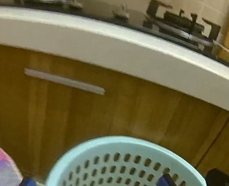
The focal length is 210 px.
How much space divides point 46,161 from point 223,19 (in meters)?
0.870

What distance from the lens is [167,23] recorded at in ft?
1.749

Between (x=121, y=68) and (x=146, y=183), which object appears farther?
(x=146, y=183)

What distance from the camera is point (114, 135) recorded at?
1.284ft

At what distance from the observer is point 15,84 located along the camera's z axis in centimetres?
36.9

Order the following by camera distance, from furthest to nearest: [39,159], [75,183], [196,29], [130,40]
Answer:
[196,29], [39,159], [75,183], [130,40]

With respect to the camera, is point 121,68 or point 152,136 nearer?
point 121,68

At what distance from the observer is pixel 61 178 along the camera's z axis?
0.885 feet

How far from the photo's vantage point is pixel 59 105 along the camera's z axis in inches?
14.84

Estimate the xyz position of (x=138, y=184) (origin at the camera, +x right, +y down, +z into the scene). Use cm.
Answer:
(5.2, 18.9, 40.0)

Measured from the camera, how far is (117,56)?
0.301 metres

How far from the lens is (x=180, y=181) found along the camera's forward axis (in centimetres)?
34.7

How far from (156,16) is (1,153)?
0.533 m

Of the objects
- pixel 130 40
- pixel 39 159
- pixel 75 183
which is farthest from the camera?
pixel 39 159

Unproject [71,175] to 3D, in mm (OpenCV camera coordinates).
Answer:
(-68, 133, 308)

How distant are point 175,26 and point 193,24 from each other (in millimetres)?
64

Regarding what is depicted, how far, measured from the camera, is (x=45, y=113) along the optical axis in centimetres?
39.1

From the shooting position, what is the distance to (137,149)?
371mm

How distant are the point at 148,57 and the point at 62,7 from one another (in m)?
0.224

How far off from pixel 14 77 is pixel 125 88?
21.1 cm

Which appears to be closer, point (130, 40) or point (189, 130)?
point (130, 40)

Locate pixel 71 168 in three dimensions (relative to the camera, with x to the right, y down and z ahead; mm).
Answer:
(-67, 117, 298)

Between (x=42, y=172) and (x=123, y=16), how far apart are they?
16.65 inches
